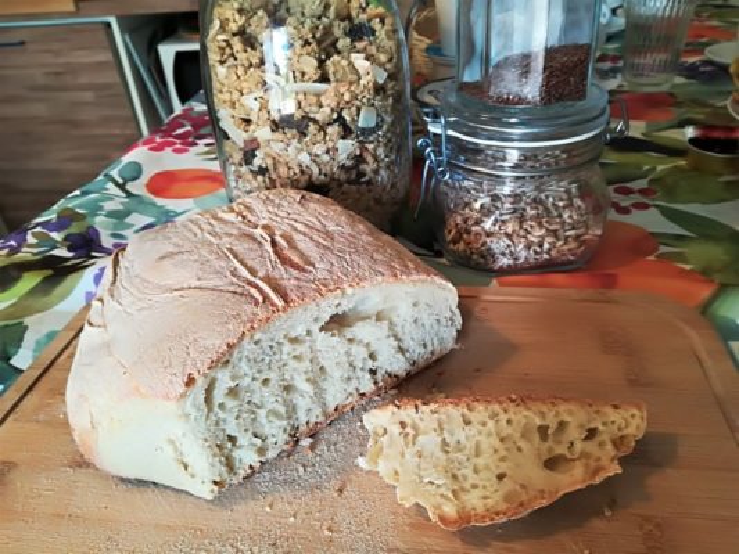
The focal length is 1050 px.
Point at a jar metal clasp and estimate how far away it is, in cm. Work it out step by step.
Location: (433, 157)
Edge pixels: (416, 218), (437, 111)
Apparent span = sqrt((437 - 416)**2 + (218 - 111)**2) = 109 px
Real span ~ 6.7 cm
Distance from the camera = focal length * real span / apparent span = 1050 * 6.7 / 109 = 64.5 cm
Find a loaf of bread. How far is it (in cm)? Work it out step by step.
Location: (247, 337)
Edge pixels: (67, 412), (422, 265)
Apparent span = sqrt((422 - 67)**2 + (412 - 265)**2) = 384 px
Real span ~ 20.3 cm
Distance from the camera = focal length * real span / apparent span = 1050 * 20.3 / 384 = 55.5 cm
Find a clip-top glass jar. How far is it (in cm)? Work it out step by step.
Location: (519, 184)
Edge pixels: (431, 193), (602, 176)
Apparent span = sqrt((602 - 431)**2 + (193 - 176)**2) = 172 px
Real span ~ 10.2 cm
Distance from the camera = focal length * real span / apparent span = 1050 * 10.2 / 172 = 62.3 cm
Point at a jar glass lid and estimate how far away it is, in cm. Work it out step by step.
Location: (523, 119)
Edge pixels: (430, 125), (607, 119)
Apparent span = sqrt((607 - 430)**2 + (125 - 119)**2) = 177 px
Real span ~ 10.2 cm
Distance from the camera = focal length * real span / apparent span = 1050 * 10.2 / 177 = 60.5 cm
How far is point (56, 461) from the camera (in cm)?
55.0
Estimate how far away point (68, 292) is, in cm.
67.3
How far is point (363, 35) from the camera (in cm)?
62.1
